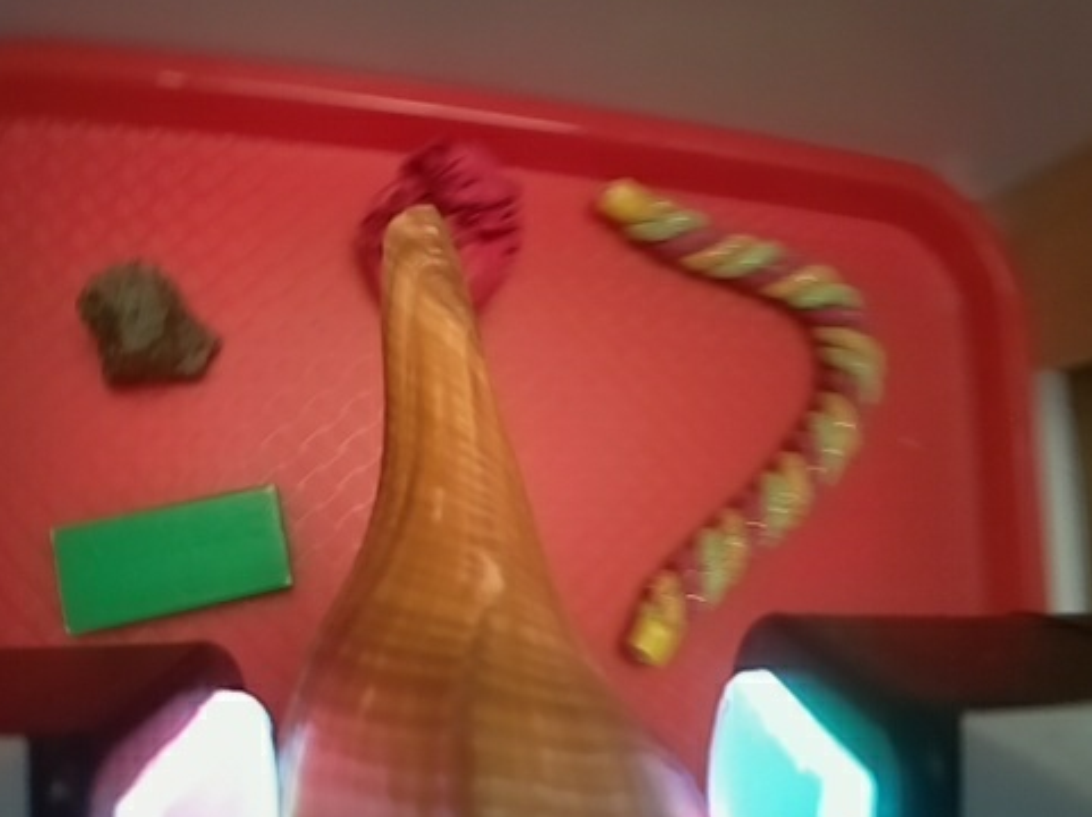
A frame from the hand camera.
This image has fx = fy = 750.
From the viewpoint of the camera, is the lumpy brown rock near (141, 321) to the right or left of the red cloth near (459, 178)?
Left
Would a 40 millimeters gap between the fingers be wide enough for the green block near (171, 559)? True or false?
True
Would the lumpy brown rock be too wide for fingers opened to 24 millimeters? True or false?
True
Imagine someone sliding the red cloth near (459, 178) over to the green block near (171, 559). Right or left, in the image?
Left
